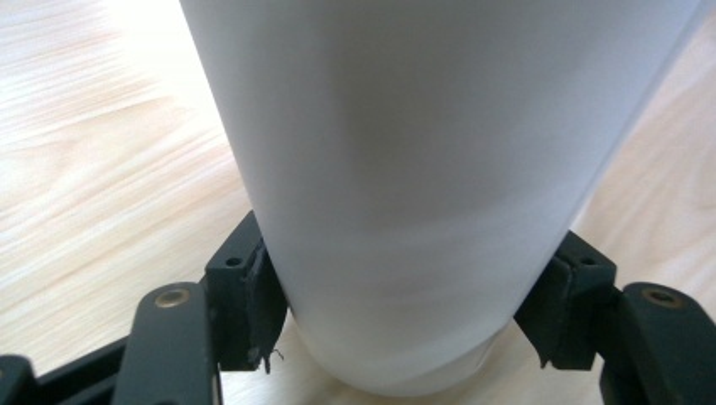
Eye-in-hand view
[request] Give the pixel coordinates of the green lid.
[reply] Not in the image
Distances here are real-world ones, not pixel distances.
[request] The spot at pixel column 32, row 139 to the spot at pixel column 176, row 262, how far?
[reply] 9.8cm
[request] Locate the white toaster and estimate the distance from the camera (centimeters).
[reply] Not in this picture
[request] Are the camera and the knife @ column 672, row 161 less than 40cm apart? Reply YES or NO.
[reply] No knife in view
[request] Roughly how far is the spot at pixel column 662, row 232 from the spot at pixel column 612, row 237 in the actual scene?
[reply] 2.2cm
[request] Point to the table.
[reply] column 93, row 159
